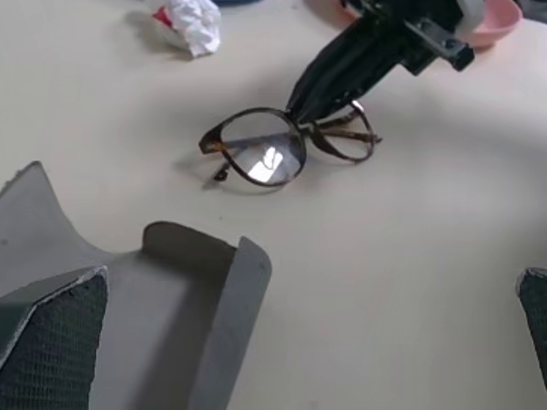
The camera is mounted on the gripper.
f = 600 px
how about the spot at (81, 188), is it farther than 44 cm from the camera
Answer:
no
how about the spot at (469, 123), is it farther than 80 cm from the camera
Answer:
no
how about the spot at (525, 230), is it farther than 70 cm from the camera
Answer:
no
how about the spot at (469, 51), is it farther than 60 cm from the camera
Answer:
no
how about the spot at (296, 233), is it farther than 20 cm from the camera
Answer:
yes
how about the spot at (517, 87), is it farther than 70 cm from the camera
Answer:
no
